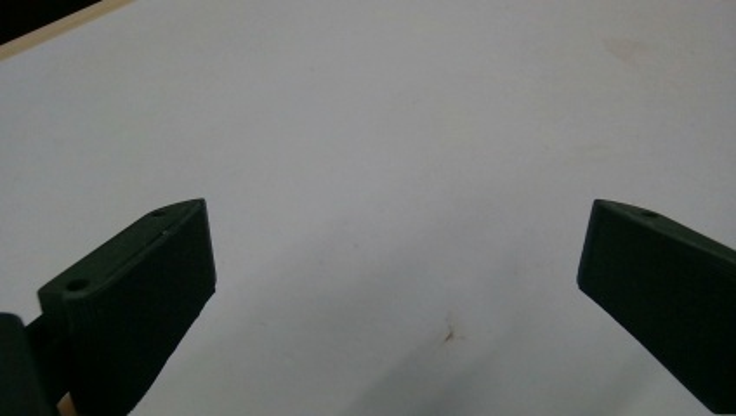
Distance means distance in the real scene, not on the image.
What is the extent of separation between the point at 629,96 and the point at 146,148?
0.902 feet

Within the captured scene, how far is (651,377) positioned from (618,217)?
0.085 metres

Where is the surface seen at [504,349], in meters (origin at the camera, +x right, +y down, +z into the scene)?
(0.051, 0.052, 0.140)

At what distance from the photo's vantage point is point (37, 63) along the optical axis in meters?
0.300

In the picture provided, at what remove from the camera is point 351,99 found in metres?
0.226

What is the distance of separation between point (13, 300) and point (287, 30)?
0.753ft

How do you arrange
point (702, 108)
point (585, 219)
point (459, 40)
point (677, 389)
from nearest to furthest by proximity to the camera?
point (677, 389) < point (585, 219) < point (702, 108) < point (459, 40)

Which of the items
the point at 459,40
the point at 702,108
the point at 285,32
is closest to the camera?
the point at 702,108

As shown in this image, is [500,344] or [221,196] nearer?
[500,344]

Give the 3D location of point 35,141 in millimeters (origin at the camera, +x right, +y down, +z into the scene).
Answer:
(-219, -44, 246)

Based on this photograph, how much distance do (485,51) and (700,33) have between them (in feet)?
0.396

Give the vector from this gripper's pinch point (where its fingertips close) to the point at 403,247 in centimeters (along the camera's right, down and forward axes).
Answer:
(0.6, 1.5, 5.6)

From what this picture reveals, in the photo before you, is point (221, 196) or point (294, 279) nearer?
point (294, 279)

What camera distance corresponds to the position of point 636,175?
17.2cm

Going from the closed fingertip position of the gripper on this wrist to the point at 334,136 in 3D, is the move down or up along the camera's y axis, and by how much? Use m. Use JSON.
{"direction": "up", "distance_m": 0.042}

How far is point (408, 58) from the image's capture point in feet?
0.788

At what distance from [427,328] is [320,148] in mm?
112

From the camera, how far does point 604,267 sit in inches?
3.40

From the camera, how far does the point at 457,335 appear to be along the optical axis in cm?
14.5

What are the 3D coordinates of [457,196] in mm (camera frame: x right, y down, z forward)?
(42, -6, 178)

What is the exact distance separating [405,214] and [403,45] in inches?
5.15

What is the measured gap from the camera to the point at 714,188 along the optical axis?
0.163m

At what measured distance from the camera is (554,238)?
16.1 centimetres

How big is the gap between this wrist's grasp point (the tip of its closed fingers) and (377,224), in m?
0.065

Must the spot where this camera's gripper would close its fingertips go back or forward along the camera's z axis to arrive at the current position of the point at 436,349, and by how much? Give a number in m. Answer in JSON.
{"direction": "forward", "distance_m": 0.031}

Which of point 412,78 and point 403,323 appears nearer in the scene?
point 403,323

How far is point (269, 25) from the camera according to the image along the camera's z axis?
28.4cm
